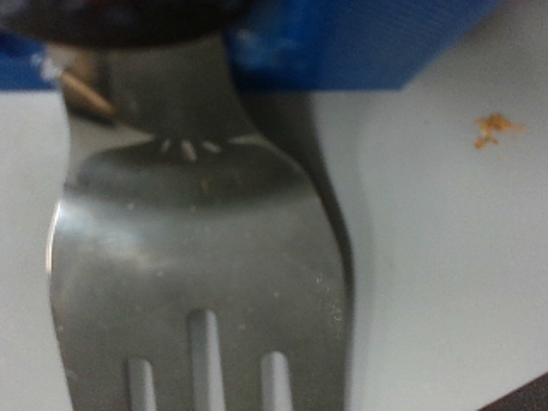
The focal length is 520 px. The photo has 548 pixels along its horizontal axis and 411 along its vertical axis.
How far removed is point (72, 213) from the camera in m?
0.077

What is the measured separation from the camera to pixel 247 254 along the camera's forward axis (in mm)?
79

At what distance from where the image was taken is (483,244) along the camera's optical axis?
79mm

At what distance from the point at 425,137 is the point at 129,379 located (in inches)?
2.30

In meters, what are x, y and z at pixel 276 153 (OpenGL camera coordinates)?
(-0.001, 0.007, -0.075)

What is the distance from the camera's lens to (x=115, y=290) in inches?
3.12

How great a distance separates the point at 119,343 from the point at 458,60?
6.4 centimetres

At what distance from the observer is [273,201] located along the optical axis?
0.077m

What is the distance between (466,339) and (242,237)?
40 millimetres

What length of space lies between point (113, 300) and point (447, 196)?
0.052 m

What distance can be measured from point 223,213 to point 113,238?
0.66 inches

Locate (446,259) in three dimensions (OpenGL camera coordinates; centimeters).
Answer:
(2.5, -0.9, -8.0)

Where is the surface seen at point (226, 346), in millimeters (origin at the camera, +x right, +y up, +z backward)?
(-9, -23, -83)

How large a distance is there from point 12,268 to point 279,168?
44 millimetres

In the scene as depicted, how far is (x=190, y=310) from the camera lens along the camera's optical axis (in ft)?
0.266

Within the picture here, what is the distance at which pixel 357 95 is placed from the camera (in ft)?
0.238

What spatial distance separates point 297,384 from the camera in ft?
0.281

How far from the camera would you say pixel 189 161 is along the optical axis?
0.246ft
